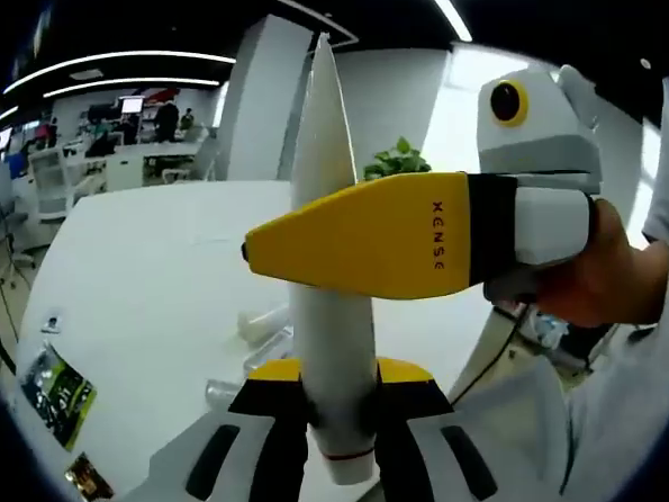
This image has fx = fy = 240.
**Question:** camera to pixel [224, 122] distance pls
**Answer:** 97.7 in

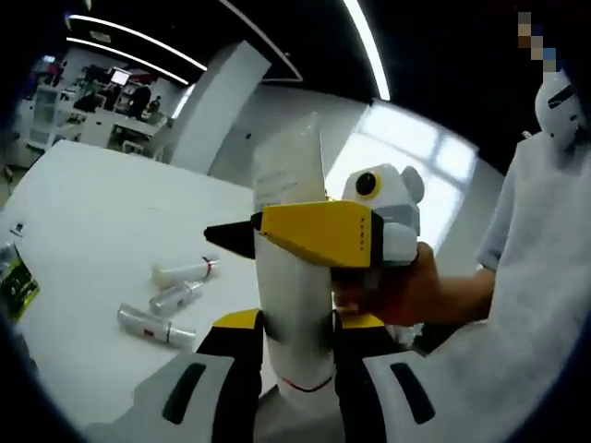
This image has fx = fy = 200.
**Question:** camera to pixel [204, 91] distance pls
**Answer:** 83.4 in

